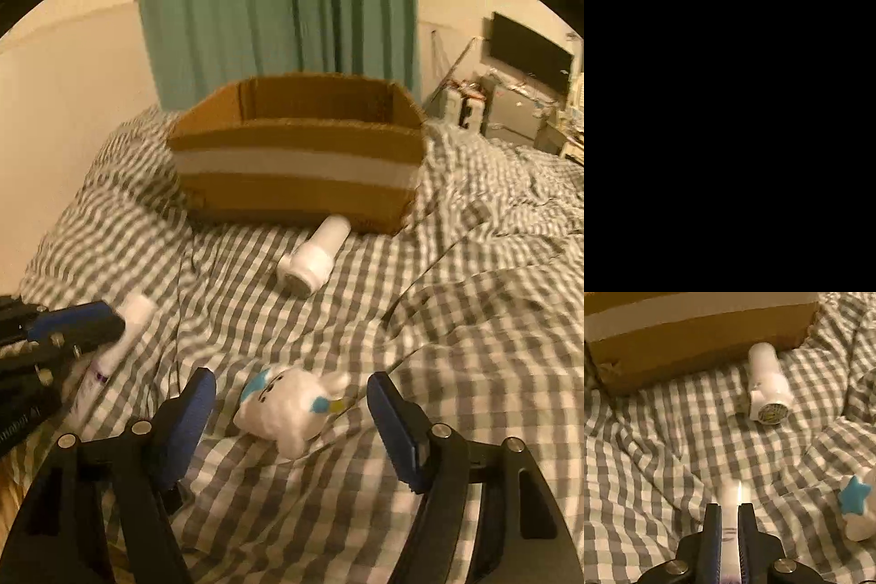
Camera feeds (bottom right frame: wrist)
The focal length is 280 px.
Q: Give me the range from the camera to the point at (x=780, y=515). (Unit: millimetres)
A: 211 mm
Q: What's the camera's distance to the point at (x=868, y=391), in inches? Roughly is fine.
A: 12 in
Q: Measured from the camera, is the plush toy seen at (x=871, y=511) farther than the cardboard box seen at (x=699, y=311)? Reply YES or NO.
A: NO
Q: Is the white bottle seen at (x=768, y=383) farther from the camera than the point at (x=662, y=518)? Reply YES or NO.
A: YES
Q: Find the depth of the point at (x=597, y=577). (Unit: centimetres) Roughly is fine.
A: 14 cm
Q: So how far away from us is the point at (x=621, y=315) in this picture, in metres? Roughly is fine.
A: 0.22 m
